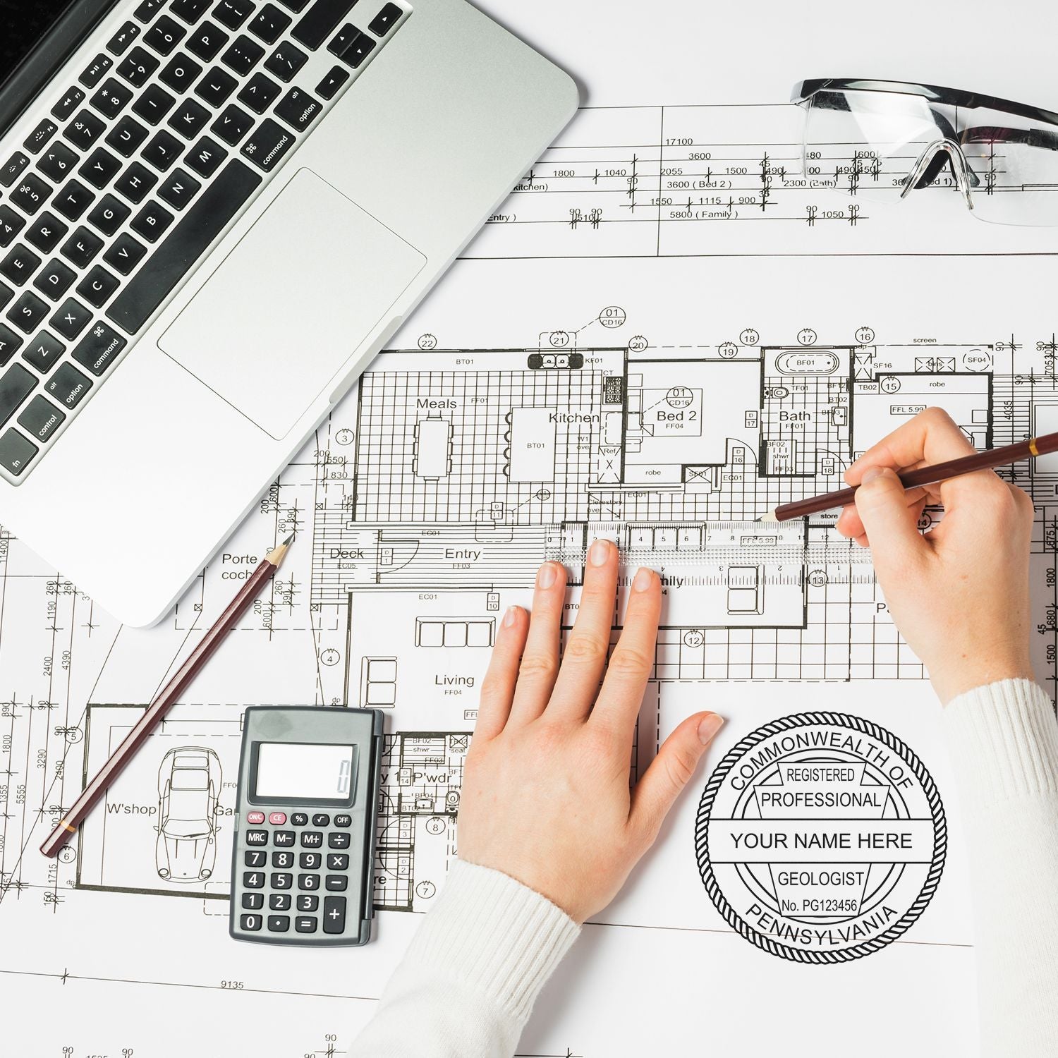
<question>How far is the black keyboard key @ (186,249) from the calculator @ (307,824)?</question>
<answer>0.264 m</answer>
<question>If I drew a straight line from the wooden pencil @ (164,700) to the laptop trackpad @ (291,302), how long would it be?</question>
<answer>0.188 m</answer>
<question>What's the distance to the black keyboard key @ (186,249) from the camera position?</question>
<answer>0.664 m</answer>
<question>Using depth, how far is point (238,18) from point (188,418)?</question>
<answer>0.184 m</answer>
